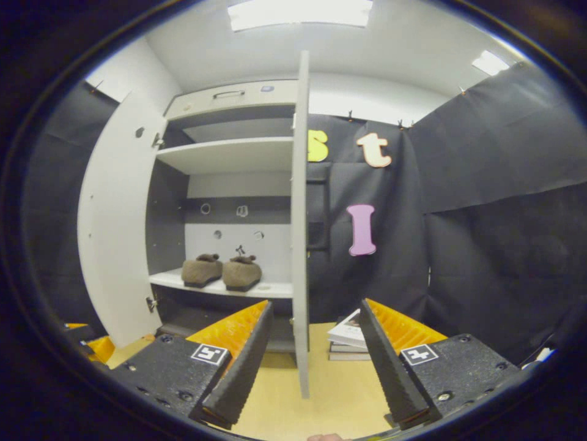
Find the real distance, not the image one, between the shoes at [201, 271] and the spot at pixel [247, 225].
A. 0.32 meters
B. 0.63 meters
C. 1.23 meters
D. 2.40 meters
A

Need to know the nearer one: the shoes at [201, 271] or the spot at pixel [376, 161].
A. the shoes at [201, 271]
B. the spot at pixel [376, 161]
A

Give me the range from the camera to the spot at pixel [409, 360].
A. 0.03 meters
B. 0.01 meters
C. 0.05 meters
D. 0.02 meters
C

